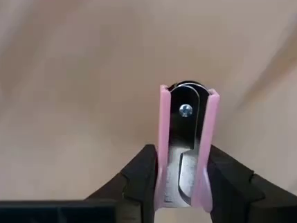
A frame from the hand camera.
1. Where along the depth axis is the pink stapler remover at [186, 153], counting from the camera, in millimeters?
about 89 mm
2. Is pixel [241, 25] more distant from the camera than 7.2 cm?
yes
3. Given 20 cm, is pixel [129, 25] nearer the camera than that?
yes
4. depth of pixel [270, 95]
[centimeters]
about 12.0 cm
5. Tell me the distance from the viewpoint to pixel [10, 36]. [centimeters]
about 9.1 cm
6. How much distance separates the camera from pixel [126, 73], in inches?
about 4.1 in
